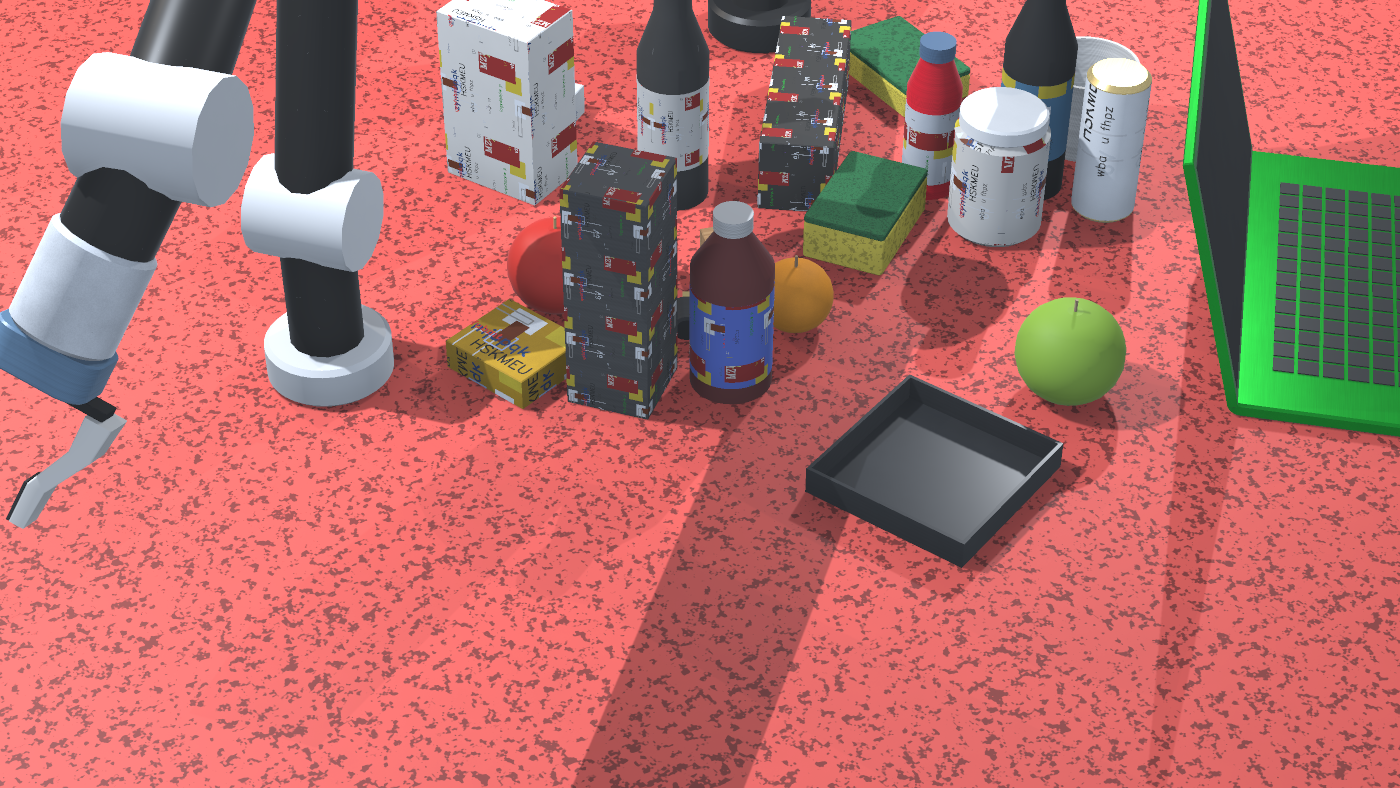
In this picture, how far from the camera is the tray at pixel column 934, row 469, in feet? Roughly is fine.
=> 6 ft
Using depth, how far is the box at pixel column 509, row 94 from the surface at column 108, row 372, in feet? Roughly is fine.
=> 2 ft
Distance of the box at pixel column 509, row 94 from the lens, in feet? Roughly is fine.
=> 7 ft
Say the depth of the jar at pixel column 999, row 167. Answer in feet. Roughly is fine.
=> 6 ft
Can you tell if the surface at column 108, row 372 is closer to the camera than the bottle at pixel column 933, row 111?
=> yes
What's the as-the-crow-flies distance from the tray at pixel column 934, row 469 to the jar at pixel column 999, row 167, in feet? Roughly is fine.
=> 1 ft
